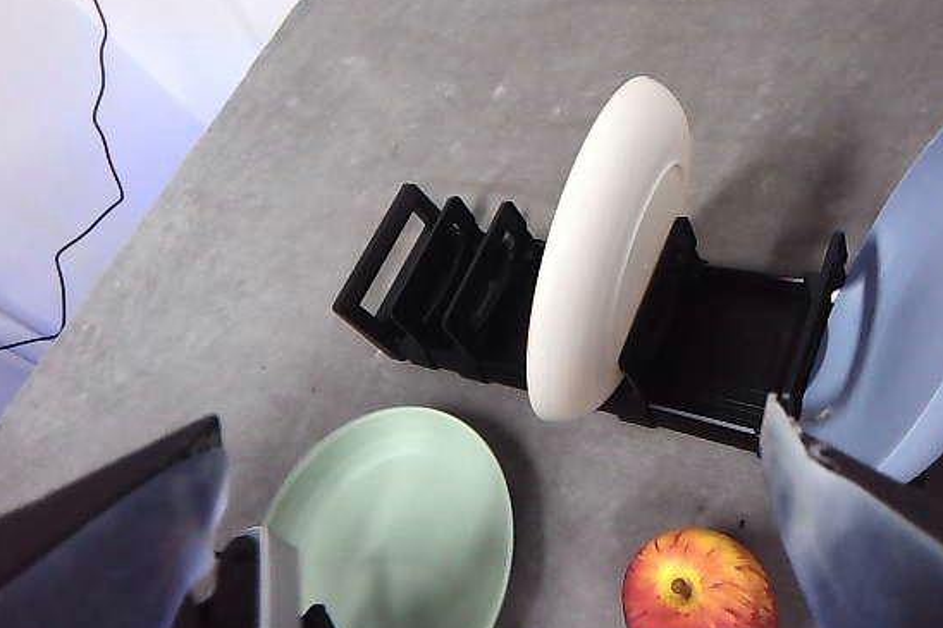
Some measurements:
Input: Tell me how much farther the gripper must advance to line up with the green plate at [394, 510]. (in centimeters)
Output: 33.1 cm.
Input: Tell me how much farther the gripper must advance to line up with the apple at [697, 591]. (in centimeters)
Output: 17.8 cm.
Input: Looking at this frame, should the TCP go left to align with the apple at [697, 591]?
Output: Nope.
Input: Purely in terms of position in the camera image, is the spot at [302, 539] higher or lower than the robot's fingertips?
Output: Lower.
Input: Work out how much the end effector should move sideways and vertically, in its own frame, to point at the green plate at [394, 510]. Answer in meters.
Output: Left: 0.074 m; down: 0.266 m.
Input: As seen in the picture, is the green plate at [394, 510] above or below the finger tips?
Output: Below.
